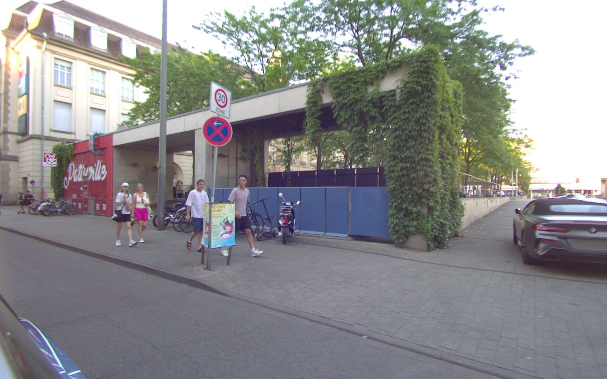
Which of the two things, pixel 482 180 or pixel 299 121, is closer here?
pixel 299 121

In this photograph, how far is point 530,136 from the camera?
3777 centimetres

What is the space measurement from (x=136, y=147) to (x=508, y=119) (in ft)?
71.0

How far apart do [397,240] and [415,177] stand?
1687 mm

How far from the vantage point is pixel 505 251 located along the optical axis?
25.2ft

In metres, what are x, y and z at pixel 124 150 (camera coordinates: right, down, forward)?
(-10.90, -2.29, 19.71)

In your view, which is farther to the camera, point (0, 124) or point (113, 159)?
point (0, 124)

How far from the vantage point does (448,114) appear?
29.6ft

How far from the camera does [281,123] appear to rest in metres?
13.6

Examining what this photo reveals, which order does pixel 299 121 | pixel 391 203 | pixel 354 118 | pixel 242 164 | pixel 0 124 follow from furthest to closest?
pixel 0 124
pixel 242 164
pixel 299 121
pixel 354 118
pixel 391 203

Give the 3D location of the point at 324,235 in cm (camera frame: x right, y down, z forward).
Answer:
(80, 143, 990)

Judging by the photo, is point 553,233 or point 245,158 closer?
point 553,233

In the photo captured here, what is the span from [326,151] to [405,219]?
134ft

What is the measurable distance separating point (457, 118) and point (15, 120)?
4505 centimetres

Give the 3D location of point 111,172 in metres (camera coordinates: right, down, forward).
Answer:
(-11.35, -0.94, 19.14)

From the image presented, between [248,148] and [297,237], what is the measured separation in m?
5.47

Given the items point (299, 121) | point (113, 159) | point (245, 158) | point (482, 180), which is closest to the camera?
point (299, 121)

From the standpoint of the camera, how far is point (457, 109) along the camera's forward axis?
10.4 m

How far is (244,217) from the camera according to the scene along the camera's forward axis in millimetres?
7303

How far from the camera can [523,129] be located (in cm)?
3687

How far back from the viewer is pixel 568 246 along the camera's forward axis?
558 centimetres

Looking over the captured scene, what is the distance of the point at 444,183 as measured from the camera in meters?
8.51

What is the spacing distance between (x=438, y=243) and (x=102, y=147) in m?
20.3
